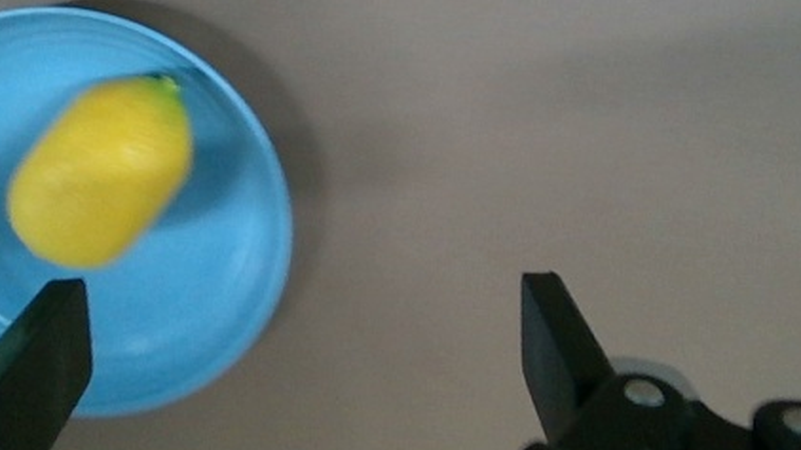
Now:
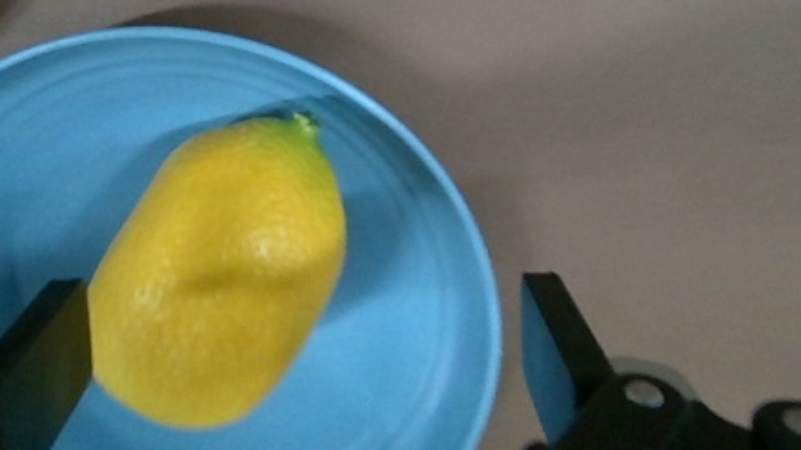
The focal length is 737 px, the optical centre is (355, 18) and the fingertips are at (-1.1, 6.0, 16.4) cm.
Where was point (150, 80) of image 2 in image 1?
[74, 43]
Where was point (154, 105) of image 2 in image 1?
[75, 61]
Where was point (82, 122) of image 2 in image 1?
[25, 66]
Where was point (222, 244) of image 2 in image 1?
[101, 149]
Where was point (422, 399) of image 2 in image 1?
[236, 280]
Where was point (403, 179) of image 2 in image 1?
[239, 130]
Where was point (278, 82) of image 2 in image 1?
[160, 54]
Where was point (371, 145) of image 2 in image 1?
[219, 104]
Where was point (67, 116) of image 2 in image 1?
[15, 61]
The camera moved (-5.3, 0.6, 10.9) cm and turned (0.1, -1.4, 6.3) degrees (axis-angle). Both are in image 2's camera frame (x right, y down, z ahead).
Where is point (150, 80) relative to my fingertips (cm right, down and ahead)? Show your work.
Match in image 1: (74, 43)
Lens distortion: small
Corrected for the turn = (74, 43) rotated by (-0.1, 1.4, -6.3) degrees = (99, 73)
Parallax in x = 99 - 150 = -51 px
Pixels from centre = 99 - 355 = -256 px
Depth = (focal length * move right - pixels from centre * move ahead) / parallax = (737 * (-5.3) - (-256) * 10.9) / (-51) = (-3906.1 - (-2790.4)) / (-51) = -1115.7 / (-51) = 21.9 cm
Right of the camera = (x - centre x) * depth / focal length = (150 - 355) * 21.9 / 737 = -6.1 cm
Down from the camera = (y - centre y) * depth / focal length = (80 - 18) * 21.9 / 737 = 1.8 cm
From the fingertips = (right, down, depth) - fingertips = (-6.1, 1.8, 21.9) - (-1.1, 6.0, 16.4) = (-5.0, -4.2, 5.5) cm
Between the fingers? no
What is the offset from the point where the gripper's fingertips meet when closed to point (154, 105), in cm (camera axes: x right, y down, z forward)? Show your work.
Match in image 1: (75, 61)
Lens distortion: small
Corrected for the turn = (75, 61) rotated by (-0.1, 1.4, -6.3) degrees = (102, 91)
Parallax in x = 102 - 154 = -52 px
Pixels from centre = 102 - 355 = -253 px
Depth = (focal length * move right - pixels from centre * move ahead) / parallax = (737 * (-5.3) - (-253) * 10.9) / (-52) = (-3906.1 - (-2757.7)) / (-52) = -1148.4 / (-52) = 22.1 cm
Right of the camera = (x - centre x) * depth / focal length = (154 - 355) * 22.1 / 737 = -6.0 cm
Down from the camera = (y - centre y) * depth / focal length = (105 - 18) * 22.1 / 737 = 2.6 cm
From the fingertips = (right, down, depth) - fingertips = (-6.0, 2.6, 22.1) - (-1.1, 6.0, 16.4) = (-4.9, -3.4, 5.7) cm
Between the fingers? no
